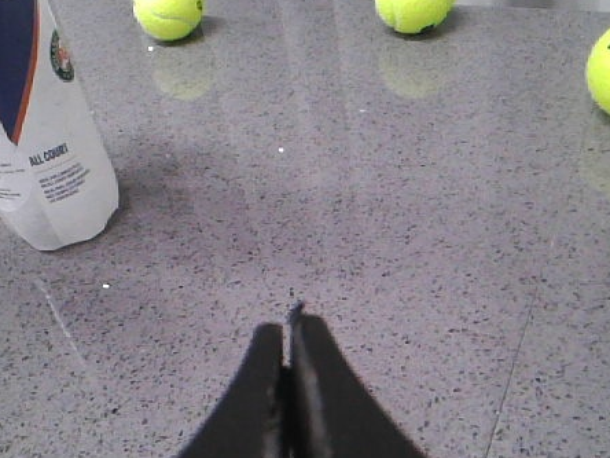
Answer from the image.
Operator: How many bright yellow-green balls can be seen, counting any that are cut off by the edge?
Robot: Three balls.
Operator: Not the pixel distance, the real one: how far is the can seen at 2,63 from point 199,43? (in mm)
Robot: approximately 323 millimetres
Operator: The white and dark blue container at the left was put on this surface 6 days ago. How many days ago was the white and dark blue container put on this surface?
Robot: It was put there 6 days ago.
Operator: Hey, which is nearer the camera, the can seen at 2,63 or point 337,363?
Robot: point 337,363
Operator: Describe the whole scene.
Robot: A speckled grey stone-like surface fills most of the view, with bright yellow-green balls near the top and right edges. A white and dark blue container stands at the left, and a blurry dark gripper pokes in from the bottom.
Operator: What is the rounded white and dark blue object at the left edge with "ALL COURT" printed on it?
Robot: It is a can-like container, apparently for tennis balls.
